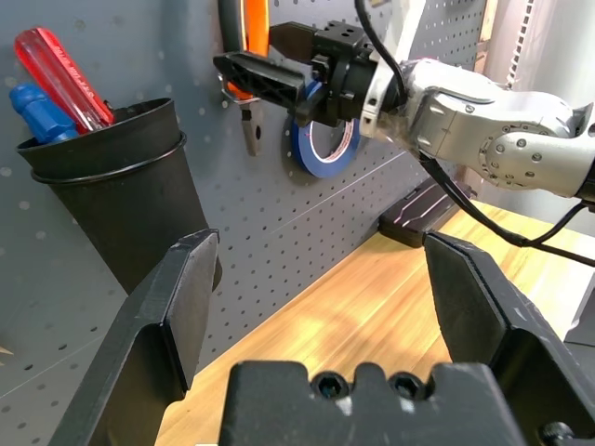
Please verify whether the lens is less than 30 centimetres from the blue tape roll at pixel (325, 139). No.
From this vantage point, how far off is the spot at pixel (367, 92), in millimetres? 271 millimetres.
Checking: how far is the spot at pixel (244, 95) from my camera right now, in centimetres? 31.3 centimetres.
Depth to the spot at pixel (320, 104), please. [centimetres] 29.2 centimetres.
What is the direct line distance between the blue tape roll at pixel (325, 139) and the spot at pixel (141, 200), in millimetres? 268 millimetres.
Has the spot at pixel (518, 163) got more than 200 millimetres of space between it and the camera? Yes.
